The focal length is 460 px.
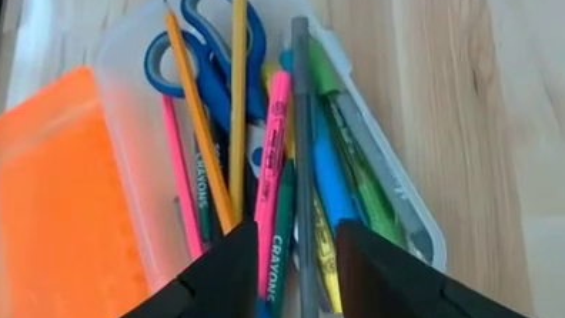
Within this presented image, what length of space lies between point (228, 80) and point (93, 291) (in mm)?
155

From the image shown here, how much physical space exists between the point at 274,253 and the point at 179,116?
0.367 feet

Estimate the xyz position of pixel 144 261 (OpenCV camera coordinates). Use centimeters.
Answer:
(-7.1, 5.3, 23.3)

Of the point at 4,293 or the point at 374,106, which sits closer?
the point at 374,106

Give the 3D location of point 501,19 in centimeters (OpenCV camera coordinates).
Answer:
(10.0, -6.4, 21.8)

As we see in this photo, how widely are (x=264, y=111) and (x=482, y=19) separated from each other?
0.369 feet

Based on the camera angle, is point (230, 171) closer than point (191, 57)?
Yes

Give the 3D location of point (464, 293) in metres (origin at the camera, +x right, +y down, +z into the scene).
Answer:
(0.027, 0.020, 0.071)

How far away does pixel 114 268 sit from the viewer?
0.904ft

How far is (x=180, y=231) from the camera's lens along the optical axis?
0.257m

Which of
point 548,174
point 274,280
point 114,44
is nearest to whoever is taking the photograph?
point 548,174

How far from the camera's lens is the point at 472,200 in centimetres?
20.4

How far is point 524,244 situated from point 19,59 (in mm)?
402

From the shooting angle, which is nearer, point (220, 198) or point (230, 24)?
point (220, 198)

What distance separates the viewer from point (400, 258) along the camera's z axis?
0.084 metres

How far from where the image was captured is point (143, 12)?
282 millimetres

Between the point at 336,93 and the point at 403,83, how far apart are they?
0.034 meters

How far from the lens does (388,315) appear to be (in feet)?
0.246

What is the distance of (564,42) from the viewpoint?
0.204 meters

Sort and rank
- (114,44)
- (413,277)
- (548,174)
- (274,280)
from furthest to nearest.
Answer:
(114,44), (274,280), (548,174), (413,277)

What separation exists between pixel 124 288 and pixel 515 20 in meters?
0.250

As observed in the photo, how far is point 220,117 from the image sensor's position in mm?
250

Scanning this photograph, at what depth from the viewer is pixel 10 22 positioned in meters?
0.411
